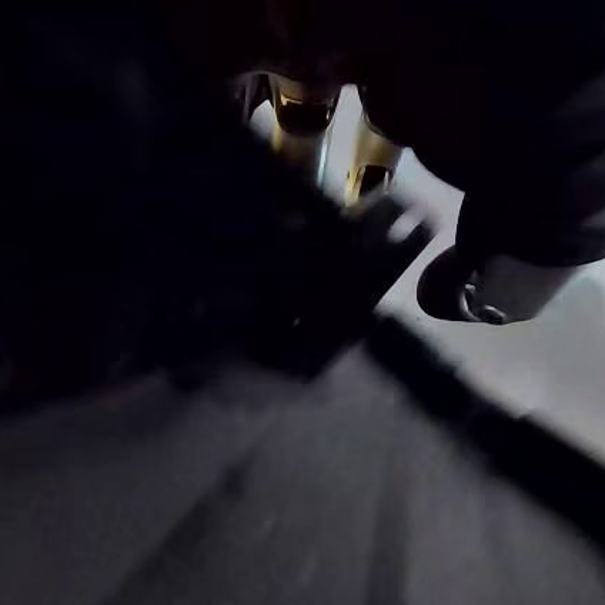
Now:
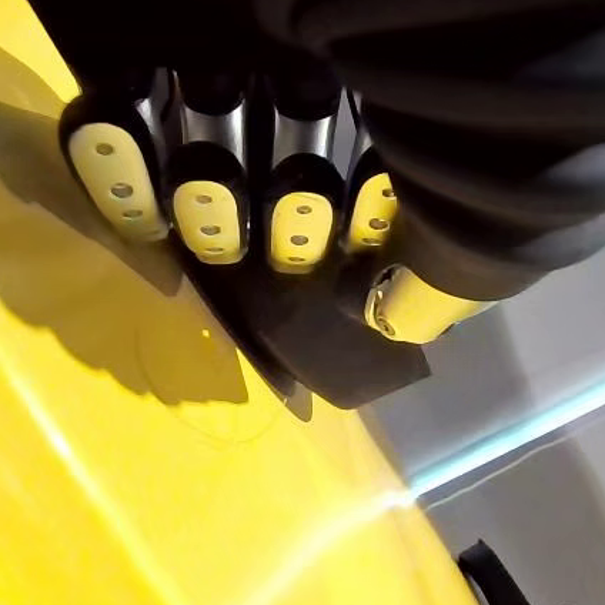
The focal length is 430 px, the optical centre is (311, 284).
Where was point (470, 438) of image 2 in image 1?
out of view
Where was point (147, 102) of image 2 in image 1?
moved
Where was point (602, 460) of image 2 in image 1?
out of view
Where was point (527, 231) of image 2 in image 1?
on the gripper
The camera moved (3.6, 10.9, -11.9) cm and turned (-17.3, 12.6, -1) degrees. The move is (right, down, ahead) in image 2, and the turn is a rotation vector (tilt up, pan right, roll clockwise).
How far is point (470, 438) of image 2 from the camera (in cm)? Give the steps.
Match in image 1: out of view, so can't triangulate
Depth ≈ 84.1 cm
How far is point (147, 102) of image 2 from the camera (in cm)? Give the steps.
Match in image 1: it moved, so can't triangulate
Depth ≈ 8.0 cm
